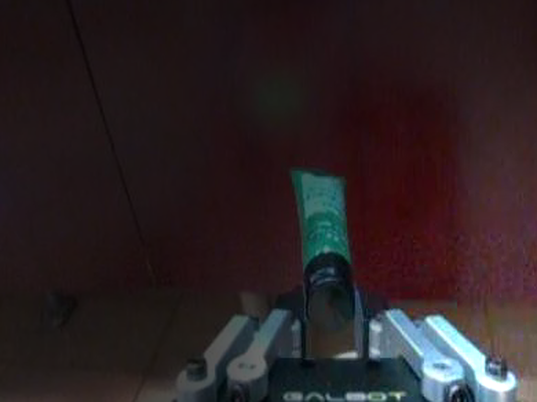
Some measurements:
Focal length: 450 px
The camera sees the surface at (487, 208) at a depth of 47.2 cm.
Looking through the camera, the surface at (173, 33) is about 48.2 cm away.
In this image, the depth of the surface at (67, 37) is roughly 52.0 cm.
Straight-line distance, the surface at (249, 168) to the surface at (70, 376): 56.1 cm.
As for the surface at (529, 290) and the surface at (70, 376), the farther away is the surface at (70, 376).
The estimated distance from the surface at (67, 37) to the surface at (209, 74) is 17.0 cm.
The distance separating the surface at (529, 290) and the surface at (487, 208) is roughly 10.3 cm.
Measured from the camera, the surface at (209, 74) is 49.1 cm away.
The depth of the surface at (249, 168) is 53.2 cm.
